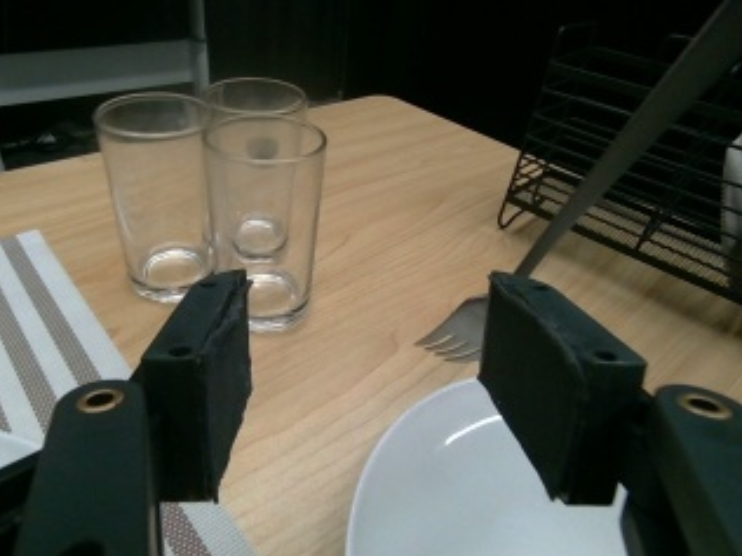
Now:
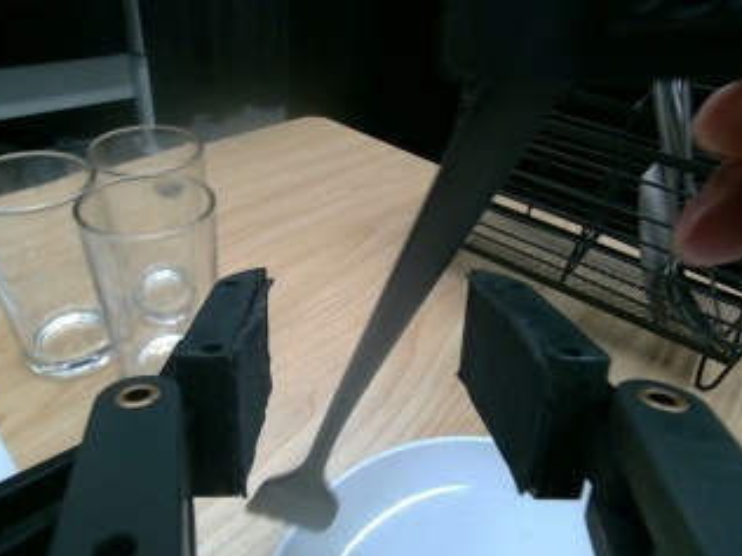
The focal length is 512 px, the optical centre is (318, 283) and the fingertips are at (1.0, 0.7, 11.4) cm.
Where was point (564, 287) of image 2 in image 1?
[640, 254]
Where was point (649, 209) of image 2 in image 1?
[734, 176]
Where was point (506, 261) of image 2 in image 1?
[580, 227]
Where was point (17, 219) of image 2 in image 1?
[148, 147]
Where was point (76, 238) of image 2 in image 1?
[197, 169]
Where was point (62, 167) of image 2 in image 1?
[181, 108]
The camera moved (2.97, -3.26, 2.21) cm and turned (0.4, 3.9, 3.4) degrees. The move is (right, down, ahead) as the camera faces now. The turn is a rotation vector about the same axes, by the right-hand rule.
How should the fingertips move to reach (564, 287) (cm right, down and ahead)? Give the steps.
Match in image 1: (640, 254)
Lens distortion: small
With the camera's turn undone = (640, 254) rotated by (-0.4, -3.9, -3.4) degrees = (591, 241)
Shift in y = 241 − 287 = -46 px
Pixels from centre = 241 − 283 = -42 px
Depth = (focal length × move down − pixels from centre × move ahead) / shift = (512 × (-3.26) − (-42) × 2.21) / (-46) = (-1669.12 − (-92.82)) / (-46) = -1576.3 / (-46) = 34.3 cm
Right of the camera = (x − centre x) × depth / focal length = (564 − 318) × 34.3 / 512 = 16.5 cm
Down from the camera = (y − centre y) × depth / focal length = (287 − 283) × 34.3 / 512 = 0.3 cm
From the fingertips = (right, down, depth) − fingertips = (16.5, 0.3, 34.3) − (1.0, 0.7, 11.4) = (15.5, -0.4, 22.9) cm
Would closing now pinch that exact spot? no
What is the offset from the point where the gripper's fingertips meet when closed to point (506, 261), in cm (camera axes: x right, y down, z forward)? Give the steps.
Match in image 1: (580, 227)
Lens distortion: small
With the camera's turn undone = (580, 227) rotated by (-0.4, -3.9, -3.4) degrees = (534, 218)
Shift in y = 218 − 261 = -43 px
Pixels from centre = 218 − 283 = -65 px
Depth = (focal length × move down − pixels from centre × move ahead) / shift = (512 × (-3.26) − (-65) × 2.21) / (-43) = (-1669.12 − (-143.65)) / (-43) = -1525.47 / (-43) = 35.5 cm
Right of the camera = (x − centre x) × depth / focal length = (506 − 318) × 35.5 / 512 = 13.0 cm
Down from the camera = (y − centre y) × depth / focal length = (261 − 283) × 35.5 / 512 = -1.5 cm
From the fingertips = (right, down, depth) − fingertips = (13.0, -1.5, 35.5) − (1.0, 0.7, 11.4) = (12.0, -2.2, 24.1) cm
Would closing now pinch that exact spot? no
